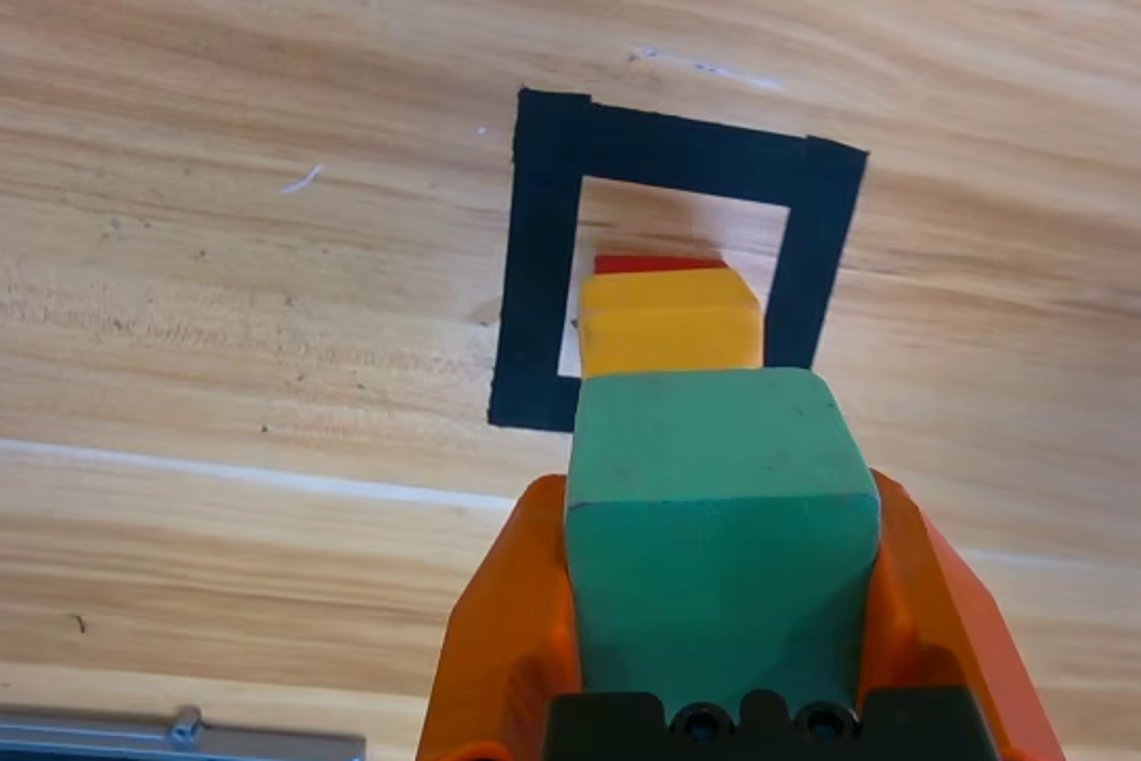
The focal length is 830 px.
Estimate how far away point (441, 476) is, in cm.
27.8
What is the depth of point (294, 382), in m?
0.260
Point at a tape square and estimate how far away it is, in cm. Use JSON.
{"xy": [537, 261], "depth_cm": 25.0}
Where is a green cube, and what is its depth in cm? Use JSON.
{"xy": [720, 523], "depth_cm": 10.7}
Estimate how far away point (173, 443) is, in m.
0.266
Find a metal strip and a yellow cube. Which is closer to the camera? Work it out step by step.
Metal strip: pixel (166, 743), depth ≈ 30.5 cm
Yellow cube: pixel (670, 323), depth ≈ 17.9 cm
Compare the depths: 17.9 < 30.5
Closer to the camera: yellow cube
